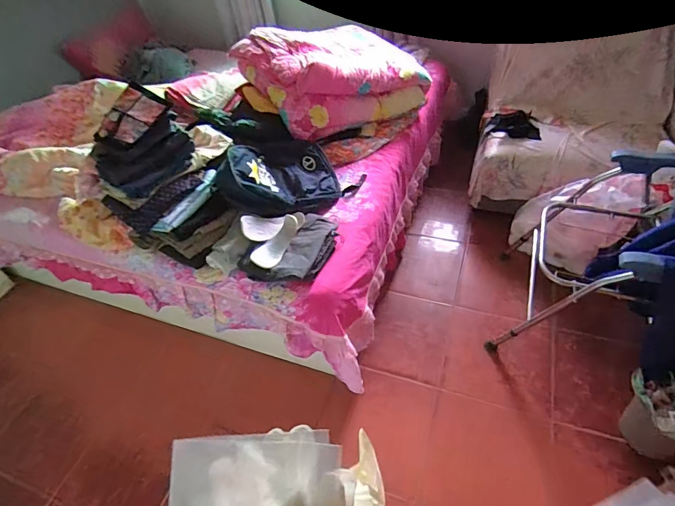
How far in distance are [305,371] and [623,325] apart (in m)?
1.228

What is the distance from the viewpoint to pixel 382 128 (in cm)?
170.7

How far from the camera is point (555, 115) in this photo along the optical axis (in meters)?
1.872

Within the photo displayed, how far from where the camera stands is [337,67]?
154.1 cm

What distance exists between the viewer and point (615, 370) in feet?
4.841

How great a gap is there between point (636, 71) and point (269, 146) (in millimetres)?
1661

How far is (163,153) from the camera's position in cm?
127.3

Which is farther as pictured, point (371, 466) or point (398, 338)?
point (398, 338)

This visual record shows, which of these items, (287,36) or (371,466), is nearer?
(371,466)

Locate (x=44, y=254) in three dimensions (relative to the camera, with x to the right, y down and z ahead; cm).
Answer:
(-121.2, 0.7, 166.3)

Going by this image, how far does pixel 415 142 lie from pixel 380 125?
0.193 m

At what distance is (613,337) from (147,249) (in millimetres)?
1760

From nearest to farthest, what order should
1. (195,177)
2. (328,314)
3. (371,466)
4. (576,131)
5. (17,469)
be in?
(371,466) < (328,314) < (195,177) < (17,469) < (576,131)

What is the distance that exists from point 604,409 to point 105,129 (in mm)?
1878

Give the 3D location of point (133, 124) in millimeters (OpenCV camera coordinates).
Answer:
(-634, -399, 1249)

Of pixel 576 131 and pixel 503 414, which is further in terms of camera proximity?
pixel 576 131

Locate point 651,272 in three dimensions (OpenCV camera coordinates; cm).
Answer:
(82.0, 5.2, 105.2)

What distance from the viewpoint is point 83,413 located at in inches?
61.49

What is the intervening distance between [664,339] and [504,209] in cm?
81.9

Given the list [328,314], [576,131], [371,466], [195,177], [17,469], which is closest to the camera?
[371,466]

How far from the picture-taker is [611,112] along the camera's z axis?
186.9 centimetres

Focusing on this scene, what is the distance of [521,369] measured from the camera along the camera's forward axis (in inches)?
59.09

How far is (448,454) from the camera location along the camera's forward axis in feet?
4.499
